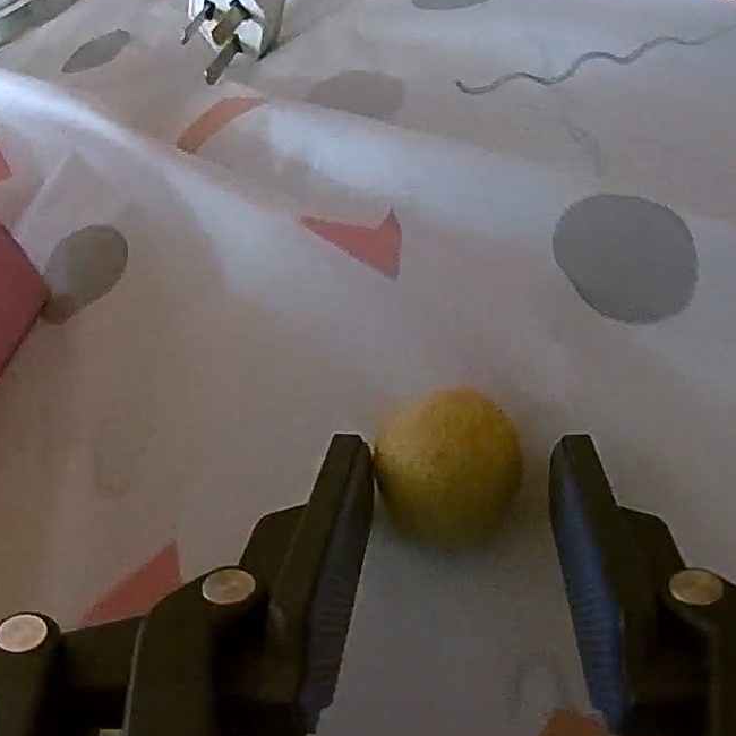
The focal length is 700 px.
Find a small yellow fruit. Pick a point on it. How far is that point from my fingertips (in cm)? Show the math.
Where the fingertips would meet: at (465, 458), depth ≈ 12.9 cm
Small yellow fruit: at (446, 456), depth ≈ 11.0 cm
Ahead = object depth - fingertip depth = 11.0 - 12.9 = -1.9 cm
Right of the fingertips ≈ -0.3 cm
Down from the fingertips ≈ -0.6 cm
Straight-line distance = sqrt(ahead^2 + right^2 + down^2) = sqrt((-1.9)^2 + (-0.3)^2 + (-0.6)^2) = 2.0 cm
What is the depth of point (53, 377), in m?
0.15
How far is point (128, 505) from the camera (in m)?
0.12
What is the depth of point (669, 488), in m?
0.12
